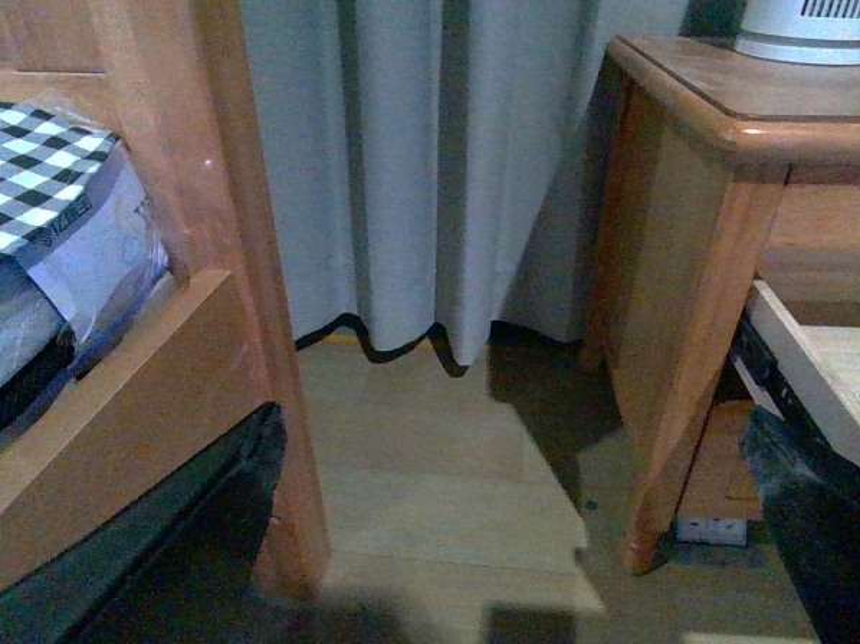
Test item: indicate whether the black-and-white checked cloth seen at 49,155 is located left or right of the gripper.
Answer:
Left
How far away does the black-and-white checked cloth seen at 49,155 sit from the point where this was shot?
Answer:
305 millimetres
